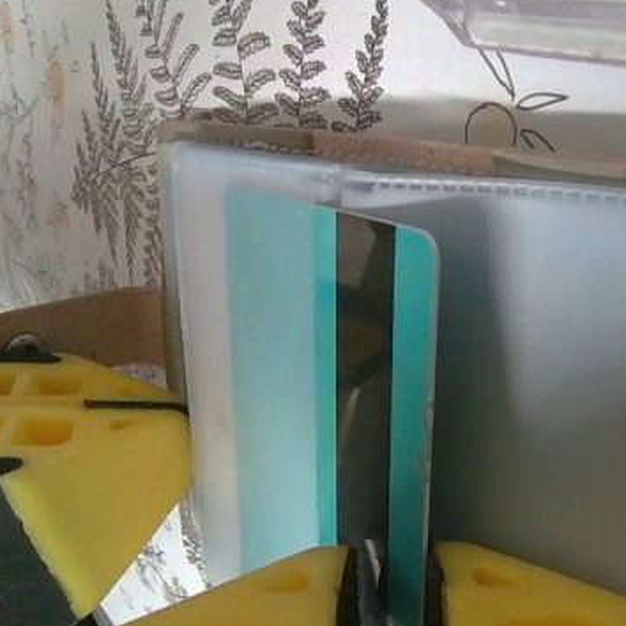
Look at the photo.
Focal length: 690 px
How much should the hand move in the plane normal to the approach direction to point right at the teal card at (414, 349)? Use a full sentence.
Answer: Move the gripper 0.3 cm to the right and 3.2 cm up.
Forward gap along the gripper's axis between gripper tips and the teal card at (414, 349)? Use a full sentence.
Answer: Counting only the direction the gripper points, the teal card at (414, 349) is ahead of the jaw tips by 0.6 cm.
